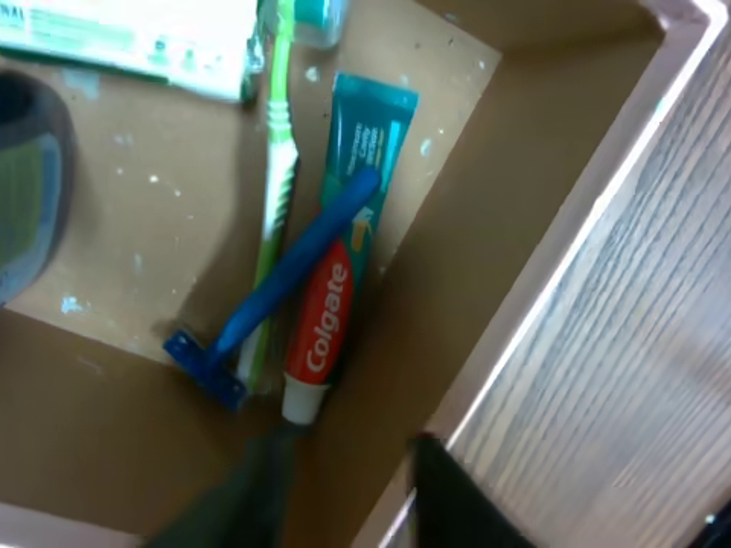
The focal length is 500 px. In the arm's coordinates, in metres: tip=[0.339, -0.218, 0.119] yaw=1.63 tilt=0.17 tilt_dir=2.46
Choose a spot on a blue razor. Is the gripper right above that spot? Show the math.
Blue razor: pixel (255, 321)
Where the gripper would land: (312, 274)
Error right in the image ~ -0.022 m
Error up in the image ~ -0.019 m
Image right, in the arm's axes = (cos(yaw), sin(yaw)) = (cos(1.63), sin(1.63)) = (-0.059, 0.998)
Image up, in the arm's axes = (-sin(yaw), cos(yaw)) = (-0.998, -0.059)
Move = error right * image right + error up * image up = -0.022 * (-0.059, 0.998) + (-0.019) * (-0.998, -0.059) = (0.020, -0.021) m
Target = tip + move = (0.339, -0.218) + (0.020, -0.021) = (0.359, -0.239) m
Length of the move = sqrt(0.020**2 + (-0.021)**2) = 0.029 m
Lined up (within 0.02 m)? 0.029 >= 0.02, so no
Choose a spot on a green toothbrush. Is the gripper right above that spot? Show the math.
Green toothbrush: pixel (270, 169)
Where the gripper would land: (312, 274)
Error right in the image ~ -0.015 m
Error up in the image ~ 0.040 m
Image right, in the arm's axes = (cos(yaw), sin(yaw)) = (cos(1.63), sin(1.63)) = (-0.059, 0.998)
Image up, in the arm's axes = (-sin(yaw), cos(yaw)) = (-0.998, -0.059)
Move = error right * image right + error up * image up = -0.015 * (-0.059, 0.998) + 0.040 * (-0.998, -0.059) = (-0.039, -0.017) m
Target = tip + move = (0.339, -0.218) + (-0.039, -0.017) = (0.300, -0.235) m
Length of the move = sqrt((-0.039)**2 + (-0.017)**2) = 0.043 m
Lined up (within 0.02 m)? 0.043 >= 0.02, so no
